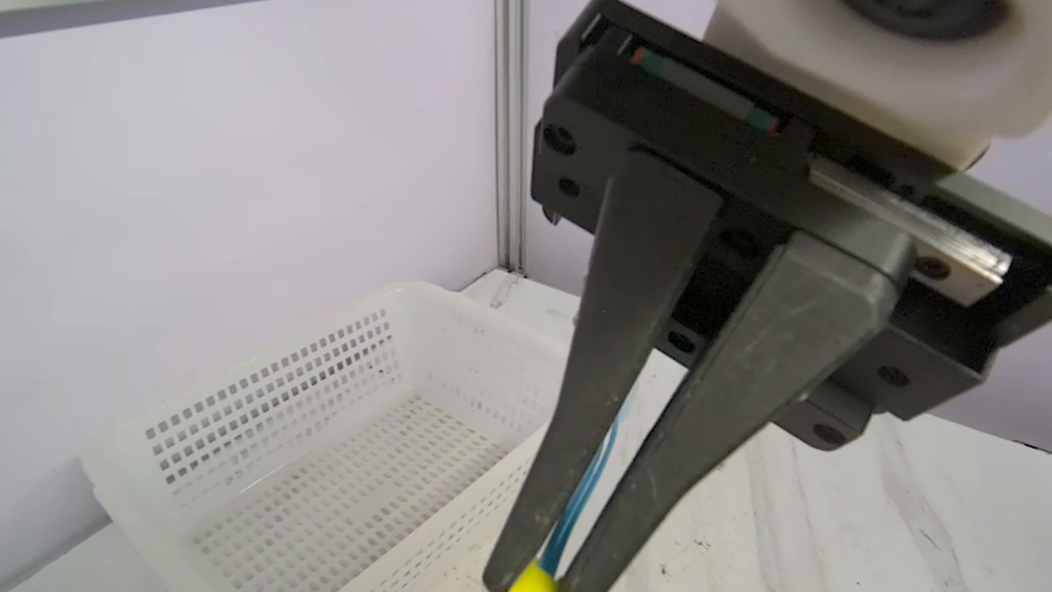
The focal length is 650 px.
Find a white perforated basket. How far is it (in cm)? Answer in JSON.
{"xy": [302, 488], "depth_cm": 59.0}
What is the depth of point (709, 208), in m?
0.12
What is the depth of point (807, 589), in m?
0.50
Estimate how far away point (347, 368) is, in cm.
64.7
